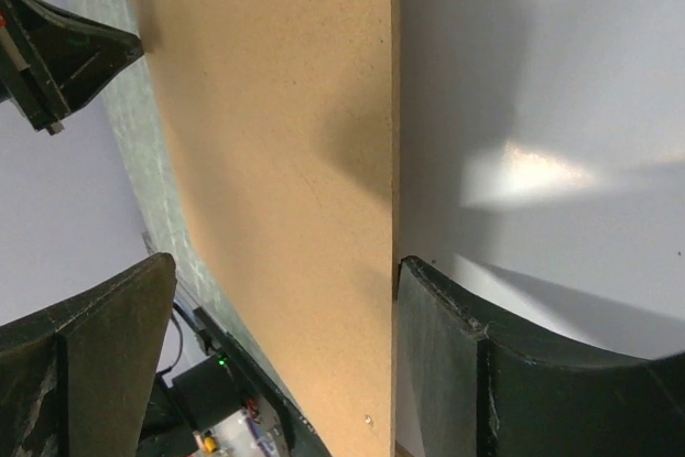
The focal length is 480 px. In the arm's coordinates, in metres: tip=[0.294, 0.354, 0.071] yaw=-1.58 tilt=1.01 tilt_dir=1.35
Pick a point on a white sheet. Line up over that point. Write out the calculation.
White sheet: pixel (599, 108)
Going straight down, the gripper lands at: (366, 227)
Offset right in the picture: about 0.044 m
Offset up in the picture: about 0.057 m
Picture right, in the arm's axes = (cos(yaw), sin(yaw)) = (cos(-1.58), sin(-1.58)) = (-0.009, -1.000)
Picture up, in the arm's axes = (-sin(yaw), cos(yaw)) = (1.000, -0.009)
Move = offset right * picture right + offset up * picture up = 0.044 * (-0.009, -1.000) + 0.057 * (1.000, -0.009) = (0.057, -0.045) m
Goal = tip + move = (0.294, 0.354) + (0.057, -0.045) = (0.351, 0.309) m
Length of the move = sqrt(0.057^2 + (-0.045)^2) = 0.073 m
Lined up before the move (within 0.02 m)? 0.073 >= 0.02, so no
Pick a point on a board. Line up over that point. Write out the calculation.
Board: pixel (291, 141)
Going straight down, the gripper lands at: (366, 227)
Offset right in the picture: about -0.052 m
Offset up in the picture: about 0.006 m
Picture right, in the arm's axes = (cos(yaw), sin(yaw)) = (cos(-1.58), sin(-1.58)) = (-0.009, -1.000)
Picture up, in the arm's axes = (-sin(yaw), cos(yaw)) = (1.000, -0.009)
Move = offset right * picture right + offset up * picture up = -0.052 * (-0.009, -1.000) + 0.006 * (1.000, -0.009) = (0.006, 0.052) m
Goal = tip + move = (0.294, 0.354) + (0.006, 0.052) = (0.300, 0.406) m
Length of the move = sqrt(0.006^2 + 0.052^2) = 0.052 m
Lined up before the move (within 0.02 m)? 0.052 >= 0.02, so no
